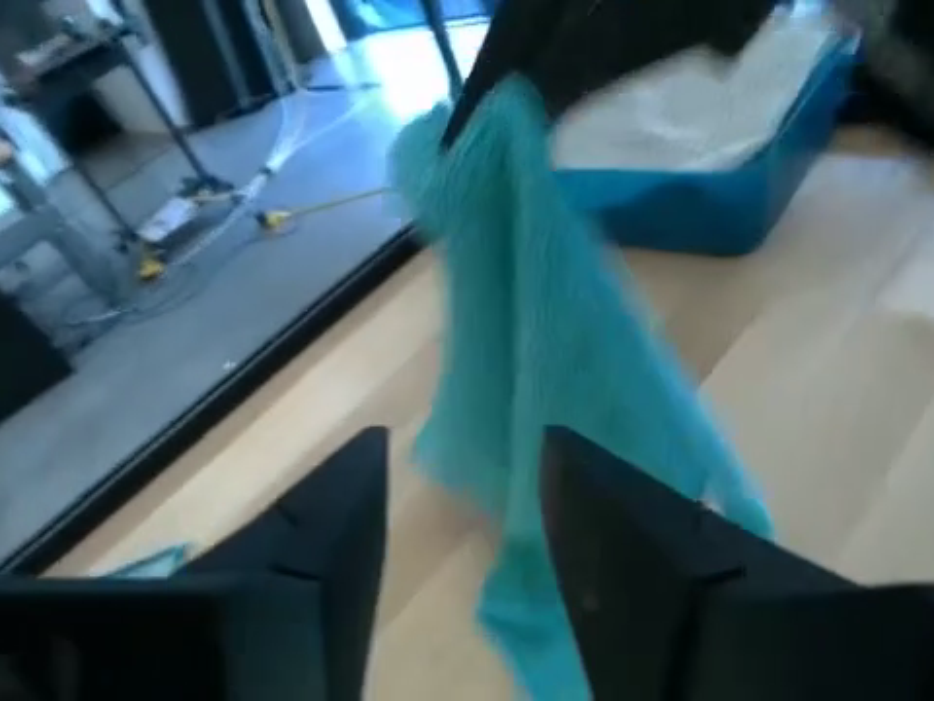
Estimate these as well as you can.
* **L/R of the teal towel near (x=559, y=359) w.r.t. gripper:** right
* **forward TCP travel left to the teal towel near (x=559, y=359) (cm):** 5.8
